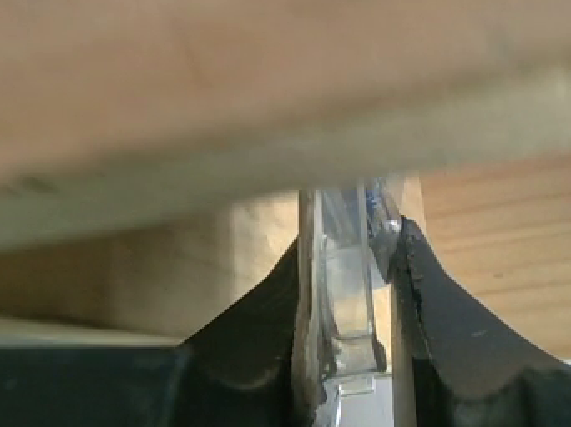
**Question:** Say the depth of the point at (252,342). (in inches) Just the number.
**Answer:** 3.2

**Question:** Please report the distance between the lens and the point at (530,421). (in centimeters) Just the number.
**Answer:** 3.3

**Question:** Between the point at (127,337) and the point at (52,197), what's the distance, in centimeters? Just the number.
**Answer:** 9.1

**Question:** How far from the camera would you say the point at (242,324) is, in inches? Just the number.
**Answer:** 3.5

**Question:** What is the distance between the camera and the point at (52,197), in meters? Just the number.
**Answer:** 0.054

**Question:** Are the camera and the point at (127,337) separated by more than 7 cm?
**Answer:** yes

